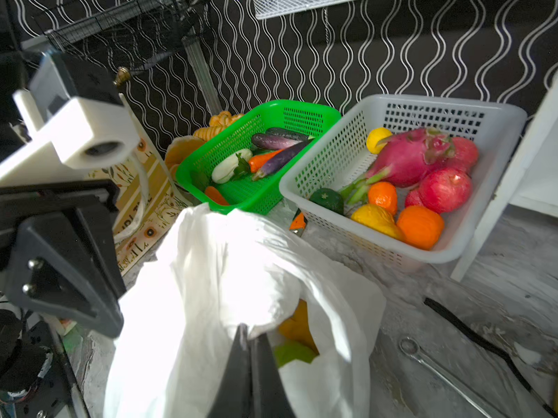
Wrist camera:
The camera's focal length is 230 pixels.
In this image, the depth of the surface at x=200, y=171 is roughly 58.6 centimetres.
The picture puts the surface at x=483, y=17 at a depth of 40.5 centimetres.
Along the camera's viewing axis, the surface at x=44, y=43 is 43.3 centimetres out.
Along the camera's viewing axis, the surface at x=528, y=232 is 40.0 centimetres out.
